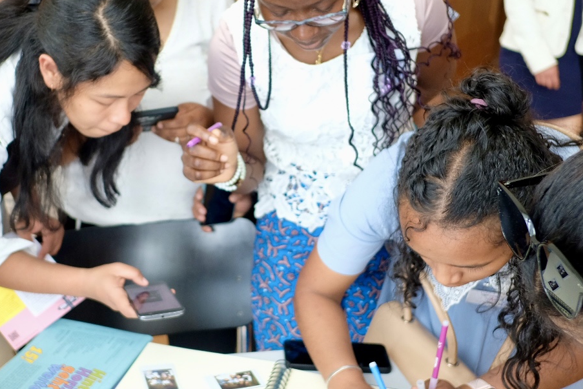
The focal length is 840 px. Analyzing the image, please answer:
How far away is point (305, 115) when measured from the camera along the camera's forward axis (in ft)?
5.77

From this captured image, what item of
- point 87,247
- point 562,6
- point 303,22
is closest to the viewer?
point 303,22

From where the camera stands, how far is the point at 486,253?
1374mm

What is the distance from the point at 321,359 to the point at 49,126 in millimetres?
702

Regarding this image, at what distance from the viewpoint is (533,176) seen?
3.68 ft

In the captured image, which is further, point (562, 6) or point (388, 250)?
point (562, 6)

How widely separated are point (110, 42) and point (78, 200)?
51 cm

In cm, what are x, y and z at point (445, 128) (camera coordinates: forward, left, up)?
(139, -25, 11)

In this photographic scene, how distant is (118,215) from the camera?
2.00 m

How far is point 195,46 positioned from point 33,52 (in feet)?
2.11

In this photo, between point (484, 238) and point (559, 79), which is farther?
point (559, 79)

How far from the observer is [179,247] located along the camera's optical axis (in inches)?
77.9

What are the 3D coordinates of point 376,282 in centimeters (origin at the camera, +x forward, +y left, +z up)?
(184, -18, -19)

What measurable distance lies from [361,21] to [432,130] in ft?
1.43

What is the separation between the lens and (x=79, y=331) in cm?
161

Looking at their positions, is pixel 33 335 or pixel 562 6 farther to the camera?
pixel 562 6

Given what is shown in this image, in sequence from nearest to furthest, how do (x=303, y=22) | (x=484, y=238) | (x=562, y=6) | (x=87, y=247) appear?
(x=484, y=238) → (x=303, y=22) → (x=87, y=247) → (x=562, y=6)

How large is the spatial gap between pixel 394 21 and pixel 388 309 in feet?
1.97

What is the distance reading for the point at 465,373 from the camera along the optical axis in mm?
1517

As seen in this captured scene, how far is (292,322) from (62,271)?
20.4 inches

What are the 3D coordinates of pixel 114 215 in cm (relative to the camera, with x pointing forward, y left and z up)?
(200, 43, -5)

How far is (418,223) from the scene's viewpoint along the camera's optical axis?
138 centimetres

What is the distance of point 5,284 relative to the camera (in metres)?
1.66
